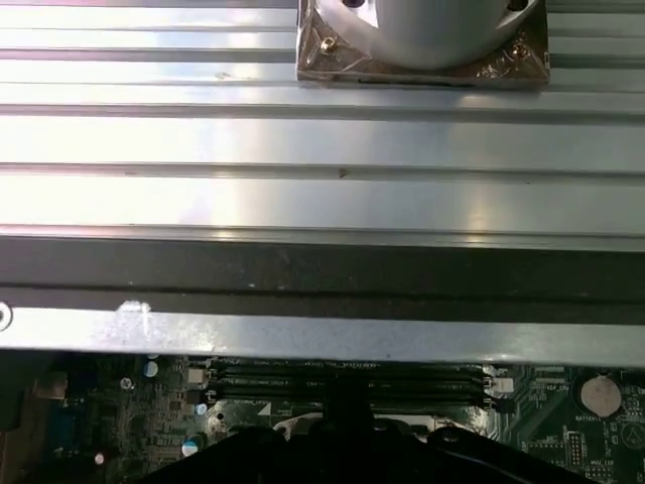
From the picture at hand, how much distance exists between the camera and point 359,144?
0.822 feet

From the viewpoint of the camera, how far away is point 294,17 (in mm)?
260

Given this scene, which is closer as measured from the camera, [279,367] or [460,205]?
[279,367]

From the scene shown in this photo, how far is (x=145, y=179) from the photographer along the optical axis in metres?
0.247

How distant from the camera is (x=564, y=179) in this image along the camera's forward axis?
24.4cm

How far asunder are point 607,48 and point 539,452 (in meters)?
0.249

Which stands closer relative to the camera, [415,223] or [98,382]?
[98,382]

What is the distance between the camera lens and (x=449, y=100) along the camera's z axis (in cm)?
25.4

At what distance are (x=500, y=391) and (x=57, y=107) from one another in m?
0.305

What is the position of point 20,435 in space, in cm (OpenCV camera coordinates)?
(-13.4, 8.5, 17.8)

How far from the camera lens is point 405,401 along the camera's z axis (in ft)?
0.666

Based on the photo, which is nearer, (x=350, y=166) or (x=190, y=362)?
(x=190, y=362)

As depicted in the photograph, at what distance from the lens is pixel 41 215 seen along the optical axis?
0.798 ft

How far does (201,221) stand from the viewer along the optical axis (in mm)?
244

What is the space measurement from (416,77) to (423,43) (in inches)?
1.00

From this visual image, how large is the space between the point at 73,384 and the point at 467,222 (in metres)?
0.236

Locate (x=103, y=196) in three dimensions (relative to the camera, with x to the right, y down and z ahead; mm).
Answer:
(-134, -31, 245)

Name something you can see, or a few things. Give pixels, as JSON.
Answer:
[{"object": "case wall", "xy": [323, 266]}]
